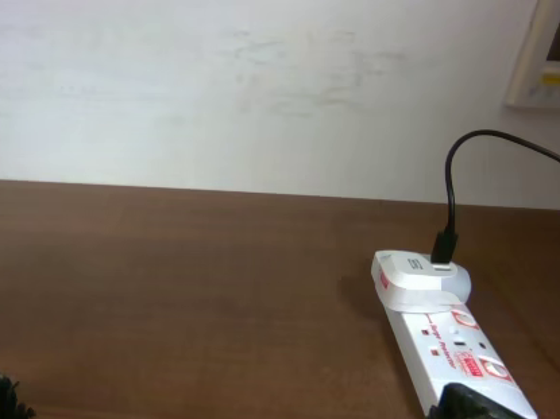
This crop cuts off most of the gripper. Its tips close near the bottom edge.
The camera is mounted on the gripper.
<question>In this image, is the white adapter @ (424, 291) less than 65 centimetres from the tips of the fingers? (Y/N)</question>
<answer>Y</answer>
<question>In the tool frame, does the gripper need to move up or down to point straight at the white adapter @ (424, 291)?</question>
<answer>down</answer>
